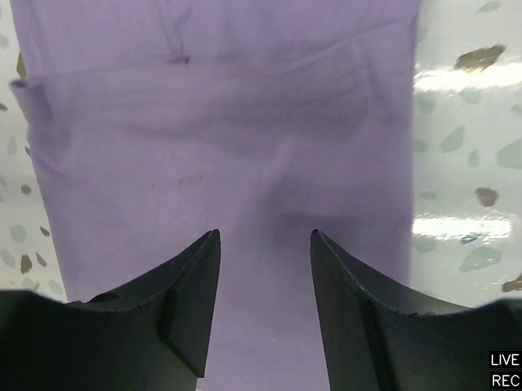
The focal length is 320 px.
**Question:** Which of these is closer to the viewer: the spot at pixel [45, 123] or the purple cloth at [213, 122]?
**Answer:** The purple cloth at [213, 122], it seems.

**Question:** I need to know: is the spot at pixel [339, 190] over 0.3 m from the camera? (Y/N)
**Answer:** N

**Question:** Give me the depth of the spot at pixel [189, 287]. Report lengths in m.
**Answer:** Close to 0.093 m.

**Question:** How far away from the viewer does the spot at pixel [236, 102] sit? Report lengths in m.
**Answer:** 0.184 m.

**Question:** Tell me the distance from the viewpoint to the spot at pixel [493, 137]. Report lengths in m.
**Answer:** It's about 0.153 m away.

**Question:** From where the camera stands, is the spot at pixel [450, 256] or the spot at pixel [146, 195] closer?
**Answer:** The spot at pixel [450, 256] is the nearer one.

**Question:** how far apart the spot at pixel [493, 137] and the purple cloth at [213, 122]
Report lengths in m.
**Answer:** 0.147 m

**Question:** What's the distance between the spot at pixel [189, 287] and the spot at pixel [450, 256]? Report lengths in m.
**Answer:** The distance is about 0.145 m.

